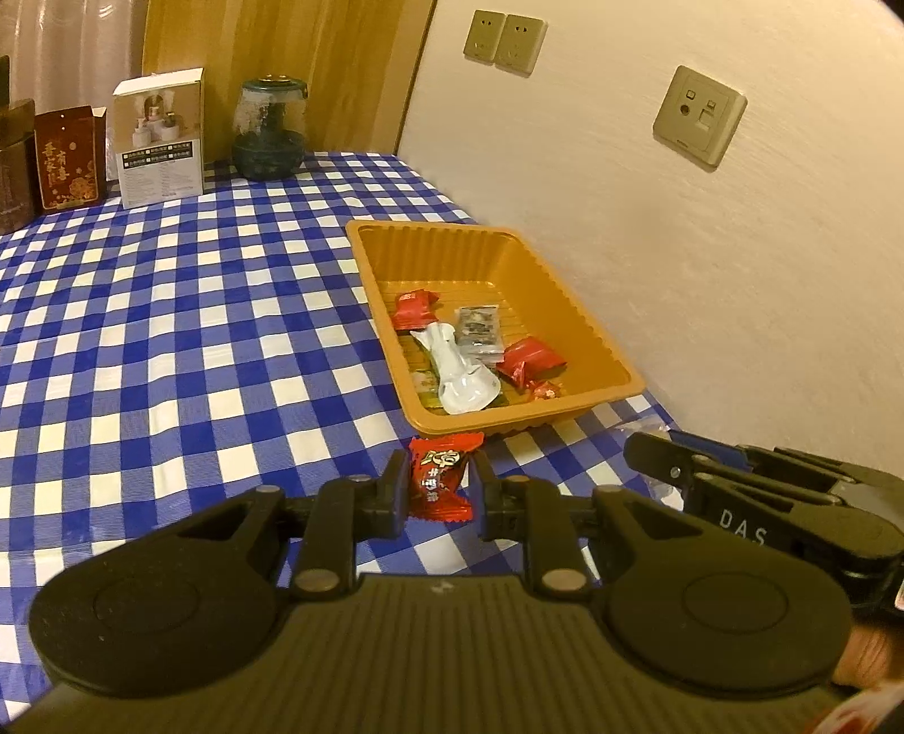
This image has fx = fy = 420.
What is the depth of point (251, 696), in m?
0.03
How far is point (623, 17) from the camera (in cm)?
33.5
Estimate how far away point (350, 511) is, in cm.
8.2
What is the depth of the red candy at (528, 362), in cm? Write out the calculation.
True span ≈ 3.8 cm
Opposite edges: (516, 342), (537, 376)
Span in pixels = √((537 − 516)² + (376 − 342)²) = 40 px
Depth = focal length × true span / span in pixels = 420 × 3.8 / 40 = 39.9 cm
